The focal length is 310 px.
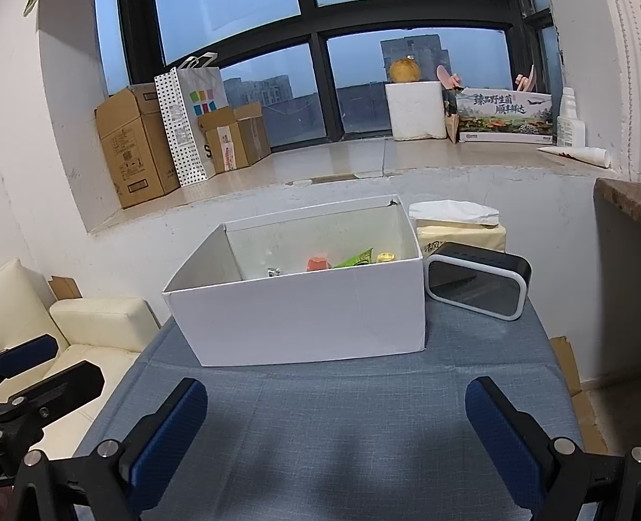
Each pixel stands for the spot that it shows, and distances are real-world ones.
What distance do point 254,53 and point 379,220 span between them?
92.9 cm

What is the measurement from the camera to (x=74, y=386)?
0.330 ft

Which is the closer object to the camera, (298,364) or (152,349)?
(298,364)

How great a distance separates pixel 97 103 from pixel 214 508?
3.933ft

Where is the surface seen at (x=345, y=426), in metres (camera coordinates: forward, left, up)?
(0.264, -0.023, -0.155)

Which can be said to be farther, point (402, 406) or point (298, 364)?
point (298, 364)

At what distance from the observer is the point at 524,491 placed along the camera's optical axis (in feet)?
0.163

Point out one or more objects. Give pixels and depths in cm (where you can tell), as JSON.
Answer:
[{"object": "blue-grey table", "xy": [354, 448], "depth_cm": 24.1}, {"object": "black-and-white clock", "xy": [479, 280], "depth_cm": 33.9}, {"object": "green packet", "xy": [354, 259]}, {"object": "tissue pack", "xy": [461, 234], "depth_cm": 40.0}, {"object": "orange jelly cup", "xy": [319, 262]}, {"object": "white open box", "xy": [309, 315], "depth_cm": 31.3}]

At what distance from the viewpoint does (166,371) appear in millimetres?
375

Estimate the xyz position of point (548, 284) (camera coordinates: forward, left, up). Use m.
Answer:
(0.581, -0.521, -0.042)

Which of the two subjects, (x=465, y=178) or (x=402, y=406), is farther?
(x=465, y=178)

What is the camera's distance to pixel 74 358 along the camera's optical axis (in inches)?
34.75

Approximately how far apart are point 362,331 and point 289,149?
0.945 meters

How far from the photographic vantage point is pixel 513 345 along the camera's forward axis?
29.7cm

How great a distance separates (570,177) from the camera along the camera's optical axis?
46.4 centimetres

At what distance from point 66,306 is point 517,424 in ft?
4.521

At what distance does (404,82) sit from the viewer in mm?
793

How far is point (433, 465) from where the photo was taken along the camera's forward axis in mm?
207
